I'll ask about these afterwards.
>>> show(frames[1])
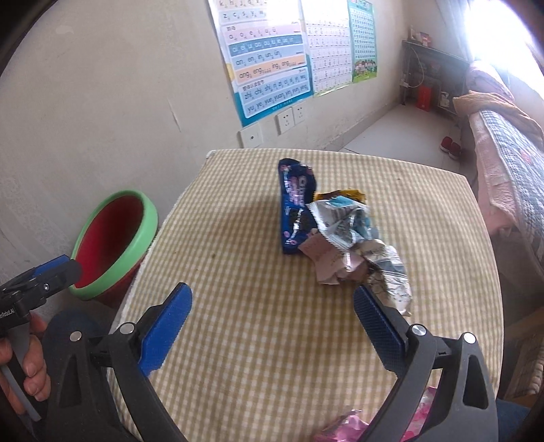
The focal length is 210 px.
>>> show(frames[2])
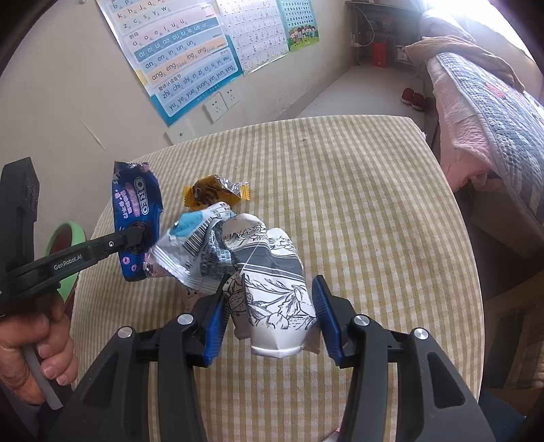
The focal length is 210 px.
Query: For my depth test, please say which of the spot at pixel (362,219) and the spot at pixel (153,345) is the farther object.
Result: spot at pixel (362,219)
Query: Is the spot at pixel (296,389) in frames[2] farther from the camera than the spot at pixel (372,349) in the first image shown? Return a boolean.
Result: False
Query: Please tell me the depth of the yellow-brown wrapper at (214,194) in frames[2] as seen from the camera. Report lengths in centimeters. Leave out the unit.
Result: 21.0
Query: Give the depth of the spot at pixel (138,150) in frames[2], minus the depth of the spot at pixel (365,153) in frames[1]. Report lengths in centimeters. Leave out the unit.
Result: -59.6
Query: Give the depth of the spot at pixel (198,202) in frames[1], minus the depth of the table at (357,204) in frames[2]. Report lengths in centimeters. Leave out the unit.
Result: 15.1
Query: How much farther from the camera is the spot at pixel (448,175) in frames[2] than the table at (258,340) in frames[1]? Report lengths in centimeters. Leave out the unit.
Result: 3.3
